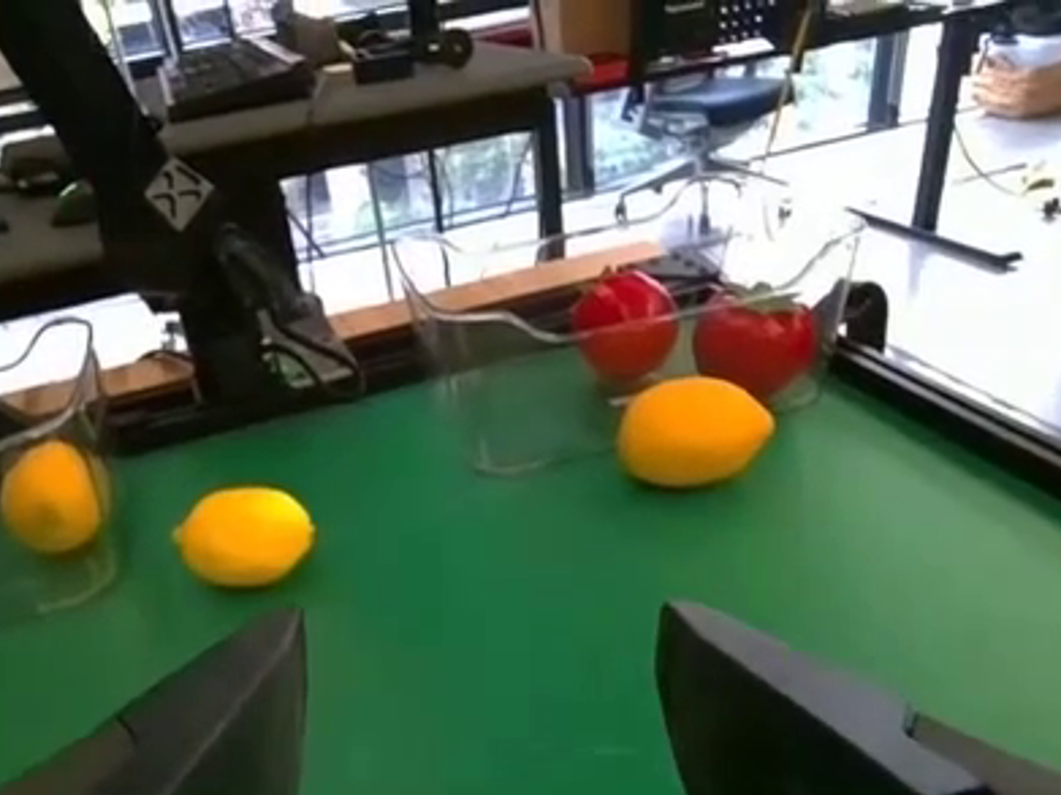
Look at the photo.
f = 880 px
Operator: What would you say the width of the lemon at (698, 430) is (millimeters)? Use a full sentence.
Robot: The lemon at (698, 430) is roughly 56 millimeters across.
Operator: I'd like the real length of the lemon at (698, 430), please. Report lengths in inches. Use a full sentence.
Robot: In the real world, the longest dimension of the lemon at (698, 430) is about 3.1 inches.
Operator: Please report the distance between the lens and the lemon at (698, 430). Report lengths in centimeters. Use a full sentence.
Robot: Relative to the camera, the lemon at (698, 430) sits at a depth of 45.3 centimeters.
